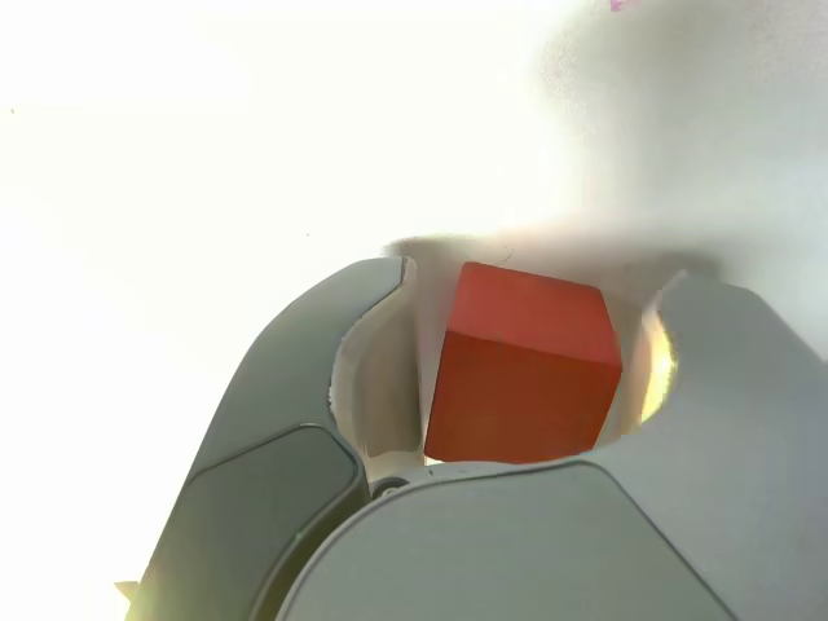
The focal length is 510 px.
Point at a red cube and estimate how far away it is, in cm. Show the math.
Pixel: (531, 361)
Opposite edges: (441, 358), (614, 392)
Size in the image = sqrt((614 - 441)**2 + (392 - 358)**2) = 176 px
True size ~ 3.9 cm
Depth = focal length * true size / size in the image = 510 * 3.9 / 176 = 11.3 cm
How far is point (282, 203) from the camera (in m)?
0.149
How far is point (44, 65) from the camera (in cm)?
14.2
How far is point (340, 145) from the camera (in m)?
0.137
